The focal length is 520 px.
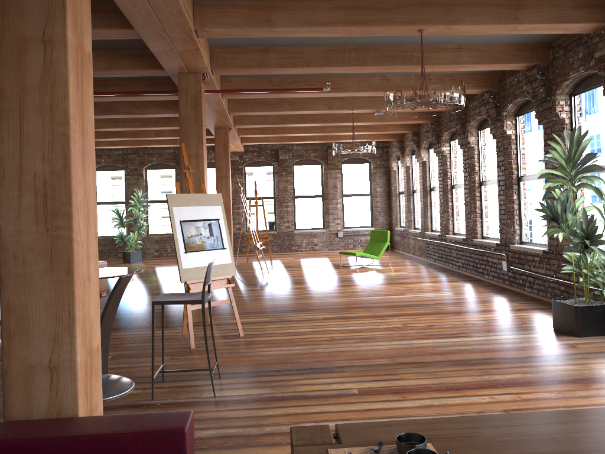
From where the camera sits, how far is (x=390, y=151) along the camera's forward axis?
616 inches

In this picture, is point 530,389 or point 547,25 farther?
point 547,25

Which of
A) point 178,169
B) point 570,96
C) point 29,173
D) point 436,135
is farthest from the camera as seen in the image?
point 178,169

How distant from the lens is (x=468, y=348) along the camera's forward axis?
16.1ft

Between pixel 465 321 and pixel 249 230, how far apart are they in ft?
27.5

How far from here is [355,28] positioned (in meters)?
5.18

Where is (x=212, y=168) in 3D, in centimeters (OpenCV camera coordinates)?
(-272, -103, 1583)

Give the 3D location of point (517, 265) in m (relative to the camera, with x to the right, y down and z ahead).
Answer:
(3.25, 0.95, 7.92)

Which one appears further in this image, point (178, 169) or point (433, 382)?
point (178, 169)

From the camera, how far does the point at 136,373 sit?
14.7 feet

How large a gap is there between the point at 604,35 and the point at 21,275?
18.8ft

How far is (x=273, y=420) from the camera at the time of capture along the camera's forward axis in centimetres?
340

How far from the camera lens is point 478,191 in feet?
31.4

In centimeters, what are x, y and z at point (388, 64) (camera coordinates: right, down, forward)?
(109, -175, 663)

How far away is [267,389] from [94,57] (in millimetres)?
4618

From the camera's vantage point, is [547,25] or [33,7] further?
[547,25]

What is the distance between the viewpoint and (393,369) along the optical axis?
4348 mm

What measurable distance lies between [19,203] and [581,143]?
499 cm

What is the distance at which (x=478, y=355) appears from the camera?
4.67 meters

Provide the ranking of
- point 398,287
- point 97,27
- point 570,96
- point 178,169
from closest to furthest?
point 97,27 → point 570,96 → point 398,287 → point 178,169

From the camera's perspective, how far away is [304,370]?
4396 millimetres

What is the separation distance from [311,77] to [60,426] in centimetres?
679

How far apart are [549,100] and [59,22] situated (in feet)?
20.7
